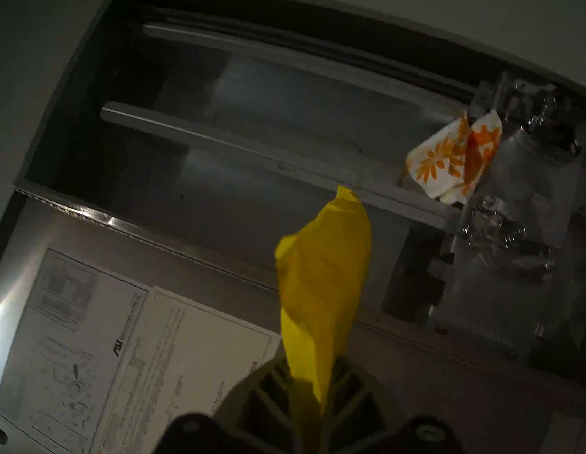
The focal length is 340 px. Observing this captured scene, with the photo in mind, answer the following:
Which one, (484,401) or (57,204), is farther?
(57,204)

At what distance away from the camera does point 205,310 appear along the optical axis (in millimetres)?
312

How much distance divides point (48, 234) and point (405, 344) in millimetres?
386

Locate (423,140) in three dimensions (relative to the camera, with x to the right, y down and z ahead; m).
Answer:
(0.159, -0.107, 0.410)

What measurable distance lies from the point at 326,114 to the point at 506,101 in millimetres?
208

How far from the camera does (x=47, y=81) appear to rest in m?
0.434

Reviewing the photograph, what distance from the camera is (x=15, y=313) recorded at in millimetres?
330

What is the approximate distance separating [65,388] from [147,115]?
11.70 inches

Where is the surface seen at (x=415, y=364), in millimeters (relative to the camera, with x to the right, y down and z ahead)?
(109, 120, 278)

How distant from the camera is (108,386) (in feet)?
0.983

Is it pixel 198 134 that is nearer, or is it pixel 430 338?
pixel 430 338

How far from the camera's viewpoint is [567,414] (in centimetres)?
25.3

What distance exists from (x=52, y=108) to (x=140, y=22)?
0.151 meters

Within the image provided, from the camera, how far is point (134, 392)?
29.6 centimetres

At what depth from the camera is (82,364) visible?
0.308 metres

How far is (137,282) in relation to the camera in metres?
0.327

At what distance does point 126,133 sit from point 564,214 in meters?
0.524

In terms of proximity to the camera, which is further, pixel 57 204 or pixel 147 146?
pixel 147 146

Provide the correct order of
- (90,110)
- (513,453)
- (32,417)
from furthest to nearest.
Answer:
(90,110), (32,417), (513,453)

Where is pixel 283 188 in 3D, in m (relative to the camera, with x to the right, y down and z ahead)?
(-0.011, -0.049, 0.425)

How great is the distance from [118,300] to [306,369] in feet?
0.926

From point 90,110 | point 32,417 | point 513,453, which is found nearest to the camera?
point 513,453

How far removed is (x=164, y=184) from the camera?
0.446 meters
